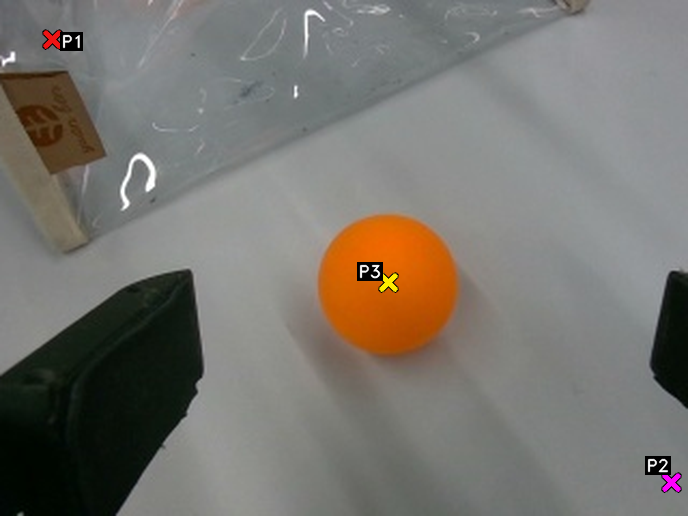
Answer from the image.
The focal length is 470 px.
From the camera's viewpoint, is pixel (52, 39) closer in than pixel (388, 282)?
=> Nope
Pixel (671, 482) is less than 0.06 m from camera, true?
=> Nope
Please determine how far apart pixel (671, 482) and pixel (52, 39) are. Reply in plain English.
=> The estimated distance from pixel (52, 39) to pixel (671, 482) is 0.296 m.
